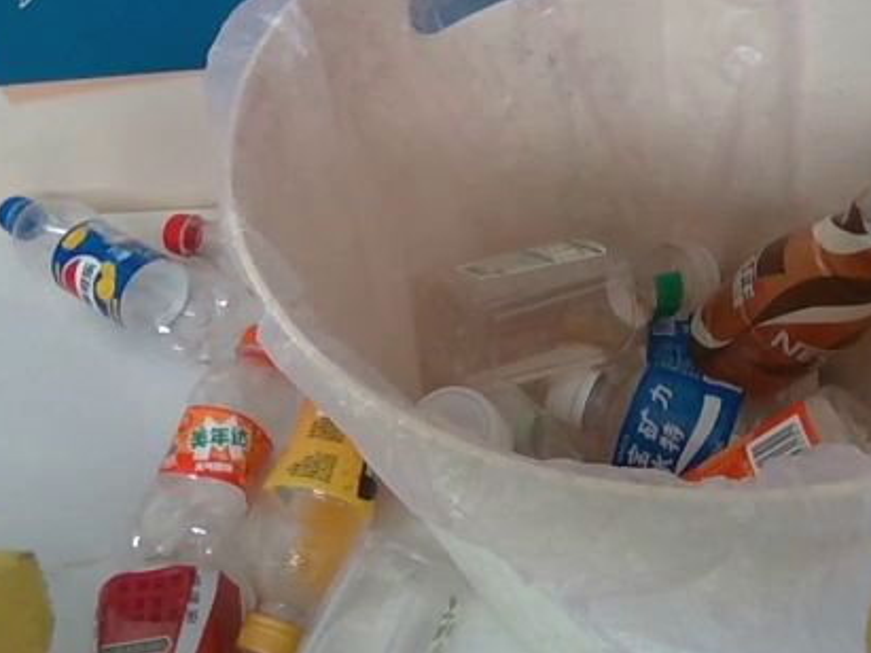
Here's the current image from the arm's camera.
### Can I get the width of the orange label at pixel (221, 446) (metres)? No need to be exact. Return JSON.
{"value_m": 0.05}

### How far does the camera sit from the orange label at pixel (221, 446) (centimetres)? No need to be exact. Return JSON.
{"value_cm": 47}

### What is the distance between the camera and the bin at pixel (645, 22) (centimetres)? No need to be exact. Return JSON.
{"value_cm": 36}

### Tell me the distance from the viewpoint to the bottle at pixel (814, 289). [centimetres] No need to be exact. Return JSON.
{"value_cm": 35}

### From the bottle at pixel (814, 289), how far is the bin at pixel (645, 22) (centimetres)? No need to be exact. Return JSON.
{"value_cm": 14}

